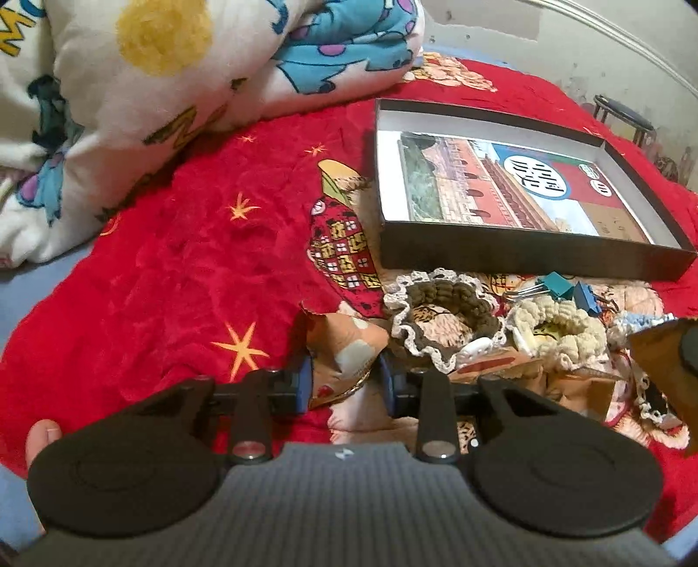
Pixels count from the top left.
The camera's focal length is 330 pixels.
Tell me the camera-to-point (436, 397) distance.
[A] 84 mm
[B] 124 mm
A

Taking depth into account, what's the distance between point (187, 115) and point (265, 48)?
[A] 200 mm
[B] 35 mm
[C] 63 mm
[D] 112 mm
D

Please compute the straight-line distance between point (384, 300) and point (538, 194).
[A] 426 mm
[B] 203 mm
B

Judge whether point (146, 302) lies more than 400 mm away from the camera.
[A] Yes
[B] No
B

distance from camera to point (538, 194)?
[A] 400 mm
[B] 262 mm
B

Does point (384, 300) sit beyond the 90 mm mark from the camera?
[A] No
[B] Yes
B

